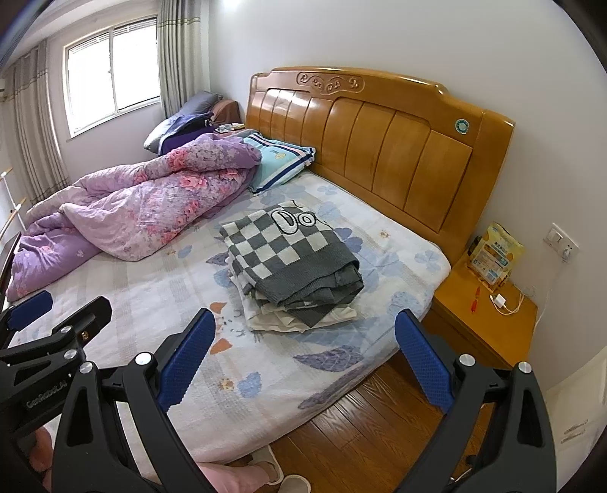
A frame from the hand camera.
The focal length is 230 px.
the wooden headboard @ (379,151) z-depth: 33.4 in
